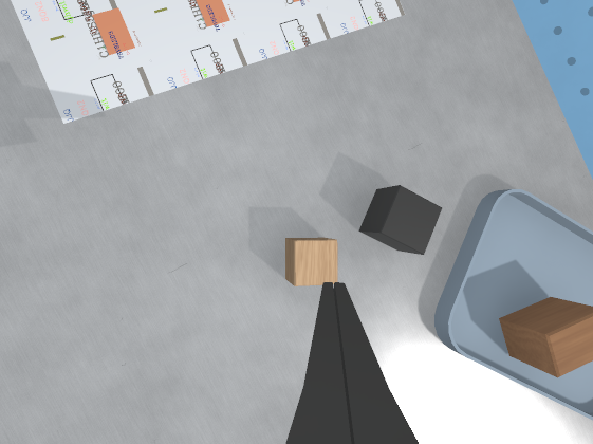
whats the distance to the cube located at (311, 261) from the gripper fingers
Options: 105 millimetres | 187 millimetres | 336 millimetres
105 millimetres
I need to line up with the block located at (401, 219). How far sideways?
Options: right: 63 millimetres | left: 63 millimetres
right: 63 millimetres
lateral offset of the block located at (557, 335) from the gripper fingers?
Options: right: 188 millimetres | left: 188 millimetres
right: 188 millimetres
